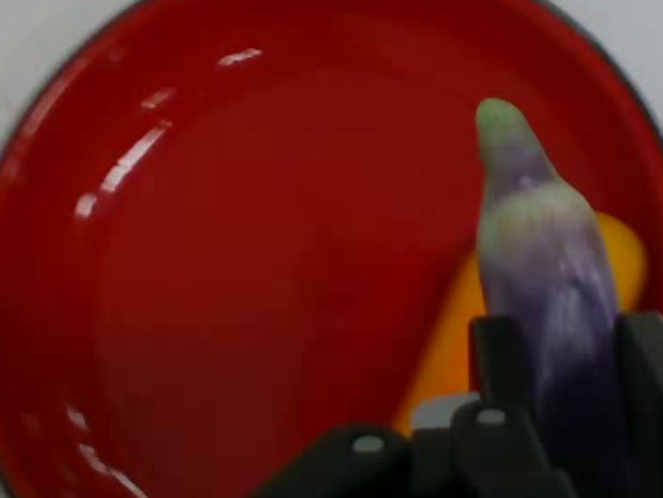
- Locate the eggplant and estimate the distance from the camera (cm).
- column 547, row 286, 18.9 centimeters
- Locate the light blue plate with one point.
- There isn't a light blue plate in this view.
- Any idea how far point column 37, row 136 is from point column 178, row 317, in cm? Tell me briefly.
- Looks like 7.5 centimeters.
